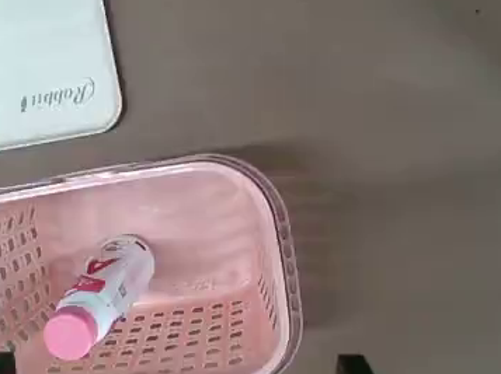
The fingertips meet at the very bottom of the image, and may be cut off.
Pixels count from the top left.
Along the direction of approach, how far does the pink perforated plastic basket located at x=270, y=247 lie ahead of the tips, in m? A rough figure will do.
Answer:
0.27 metres.
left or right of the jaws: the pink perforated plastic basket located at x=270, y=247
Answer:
Right.
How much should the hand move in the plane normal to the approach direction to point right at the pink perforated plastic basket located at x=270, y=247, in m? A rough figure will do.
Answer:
Right by 0.05 metres, down by 0.03 metres.
